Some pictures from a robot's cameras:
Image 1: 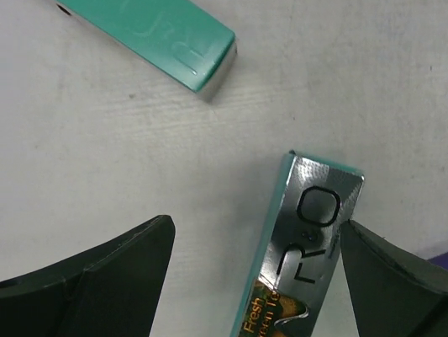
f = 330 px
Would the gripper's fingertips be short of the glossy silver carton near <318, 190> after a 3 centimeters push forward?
yes

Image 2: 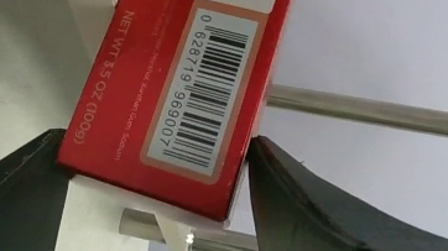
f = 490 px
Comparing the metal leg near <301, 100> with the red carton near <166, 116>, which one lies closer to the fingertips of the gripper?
the red carton

